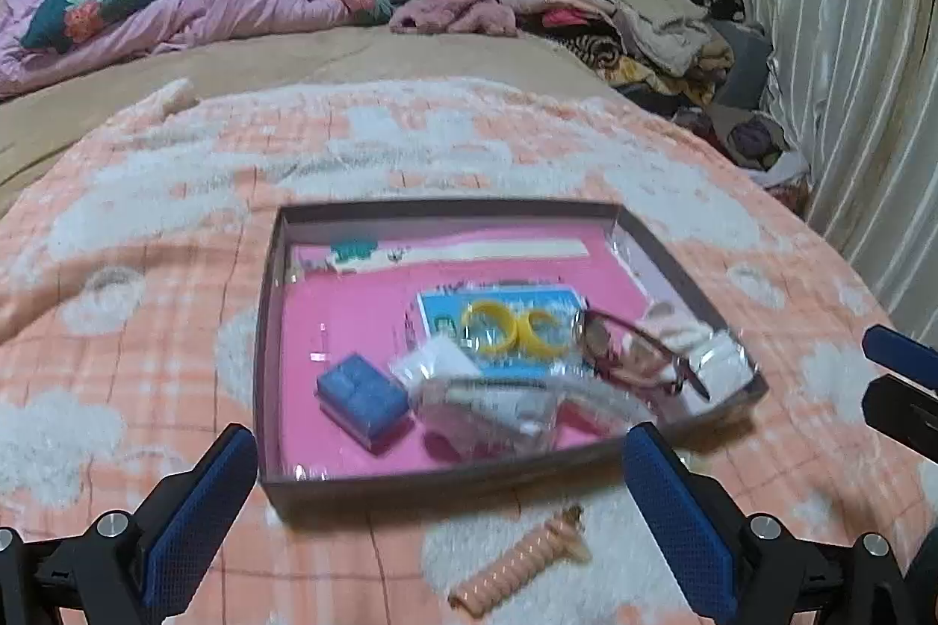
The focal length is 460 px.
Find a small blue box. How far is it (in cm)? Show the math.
Location: (369, 404)
Opposite edges: (328, 370), (396, 427)
Size in the image = √((396 − 328)² + (427 − 370)²) = 89 px
True size ≈ 4.6 cm
Distance from the camera = focal length × true size / size in the image = 460 × 4.6 / 89 = 23.8 cm
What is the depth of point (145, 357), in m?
0.257
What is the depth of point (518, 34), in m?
1.403
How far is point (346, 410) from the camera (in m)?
0.225
